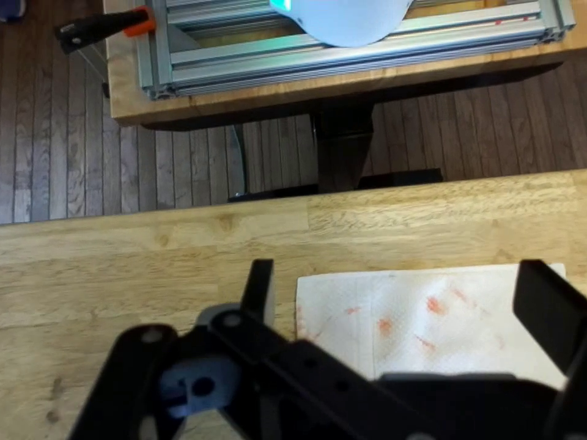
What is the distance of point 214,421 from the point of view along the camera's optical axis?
450 mm

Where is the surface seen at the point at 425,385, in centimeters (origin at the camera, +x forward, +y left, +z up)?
(9.4, -2.8, -3.5)

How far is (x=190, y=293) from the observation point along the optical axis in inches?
18.70

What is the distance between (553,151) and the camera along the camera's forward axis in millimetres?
1362

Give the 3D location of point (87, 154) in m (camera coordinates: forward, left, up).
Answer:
(1.489, 0.669, 0.214)

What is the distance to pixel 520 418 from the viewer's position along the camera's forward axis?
0.083m

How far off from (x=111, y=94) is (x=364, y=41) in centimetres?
32.1

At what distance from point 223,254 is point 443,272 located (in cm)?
22.9

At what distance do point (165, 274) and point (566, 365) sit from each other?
0.415 m

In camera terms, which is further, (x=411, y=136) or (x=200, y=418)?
(x=411, y=136)

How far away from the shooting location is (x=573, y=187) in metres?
0.454

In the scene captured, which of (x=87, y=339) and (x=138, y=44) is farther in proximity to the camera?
(x=138, y=44)

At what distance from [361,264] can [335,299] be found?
45 millimetres

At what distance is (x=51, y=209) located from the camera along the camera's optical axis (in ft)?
4.771

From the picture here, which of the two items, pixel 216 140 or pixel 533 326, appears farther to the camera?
pixel 216 140

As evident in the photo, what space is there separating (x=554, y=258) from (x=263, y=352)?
0.441 metres

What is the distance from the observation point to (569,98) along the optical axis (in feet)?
4.526

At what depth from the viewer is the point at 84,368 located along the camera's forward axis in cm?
47.0

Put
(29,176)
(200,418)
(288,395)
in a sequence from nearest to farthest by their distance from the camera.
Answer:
1. (288,395)
2. (200,418)
3. (29,176)

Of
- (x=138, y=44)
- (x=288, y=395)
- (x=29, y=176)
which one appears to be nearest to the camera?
(x=288, y=395)

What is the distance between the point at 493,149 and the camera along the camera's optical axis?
54.26 inches

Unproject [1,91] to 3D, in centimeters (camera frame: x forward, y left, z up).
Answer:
(157.6, 99.3, 43.9)

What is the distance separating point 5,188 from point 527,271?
1.682m
